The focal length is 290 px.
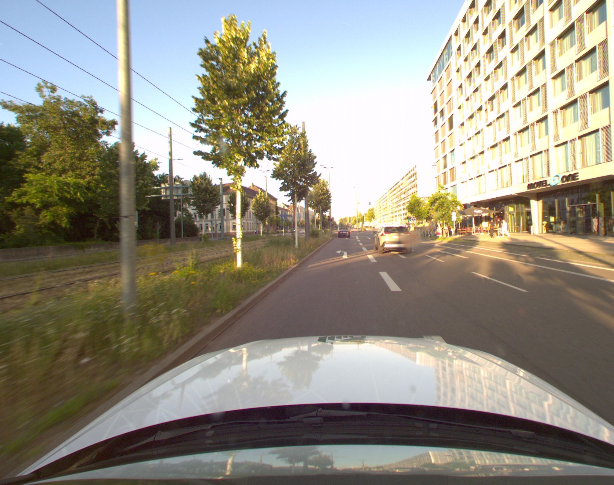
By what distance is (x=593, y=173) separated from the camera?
18.2 m

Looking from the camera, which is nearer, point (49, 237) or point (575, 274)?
point (575, 274)

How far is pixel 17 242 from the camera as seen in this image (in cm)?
2709

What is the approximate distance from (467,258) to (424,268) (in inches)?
179

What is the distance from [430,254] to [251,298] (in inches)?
484

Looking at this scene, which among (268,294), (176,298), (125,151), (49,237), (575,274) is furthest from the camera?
(49,237)

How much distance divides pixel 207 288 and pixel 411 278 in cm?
547

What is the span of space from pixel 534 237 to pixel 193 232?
47.2 meters

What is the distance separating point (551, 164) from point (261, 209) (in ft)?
128

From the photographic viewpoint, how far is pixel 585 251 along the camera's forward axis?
13.3 m

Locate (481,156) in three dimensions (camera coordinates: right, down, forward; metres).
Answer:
(22.50, -10.91, 35.20)

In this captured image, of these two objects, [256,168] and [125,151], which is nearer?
[125,151]

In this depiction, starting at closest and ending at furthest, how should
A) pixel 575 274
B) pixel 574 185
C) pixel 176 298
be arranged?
pixel 176 298 → pixel 575 274 → pixel 574 185

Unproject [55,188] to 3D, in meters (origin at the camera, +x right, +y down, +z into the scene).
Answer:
(-21.88, -4.74, 28.22)

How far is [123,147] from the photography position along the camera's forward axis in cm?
422

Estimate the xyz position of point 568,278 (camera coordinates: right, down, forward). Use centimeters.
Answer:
(738, 103, 764)

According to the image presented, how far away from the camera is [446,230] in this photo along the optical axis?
3518 centimetres

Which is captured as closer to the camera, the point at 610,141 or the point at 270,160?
the point at 270,160

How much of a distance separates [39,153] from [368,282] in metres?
45.1

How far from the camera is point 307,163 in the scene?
701 inches

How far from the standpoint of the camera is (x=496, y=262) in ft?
38.2

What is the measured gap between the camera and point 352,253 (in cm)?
1672

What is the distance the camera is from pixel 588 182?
2049 centimetres
